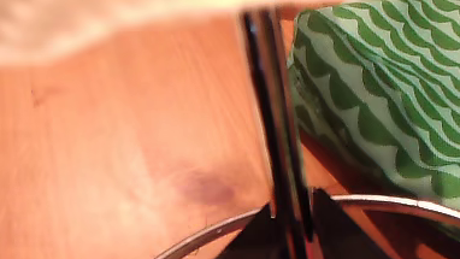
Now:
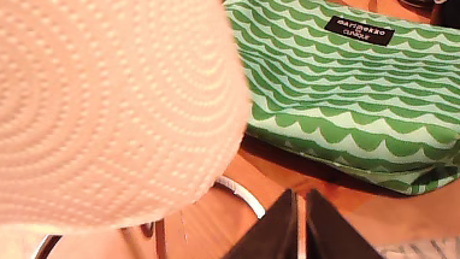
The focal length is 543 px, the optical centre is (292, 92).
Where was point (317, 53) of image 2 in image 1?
out of view
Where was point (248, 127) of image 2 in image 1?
[389, 186]
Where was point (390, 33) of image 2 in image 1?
out of view
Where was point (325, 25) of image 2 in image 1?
out of view
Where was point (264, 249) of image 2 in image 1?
on the gripper
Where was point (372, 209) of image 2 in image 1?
out of view
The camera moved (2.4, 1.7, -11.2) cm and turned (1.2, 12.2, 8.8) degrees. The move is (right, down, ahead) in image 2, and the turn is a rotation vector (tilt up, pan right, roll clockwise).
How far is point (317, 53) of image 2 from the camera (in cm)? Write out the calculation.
Match in image 1: out of view, so can't triangulate
Depth ≈ 40.6 cm
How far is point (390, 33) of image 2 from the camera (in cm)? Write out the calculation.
Match in image 1: out of view, so can't triangulate
Depth ≈ 41.4 cm
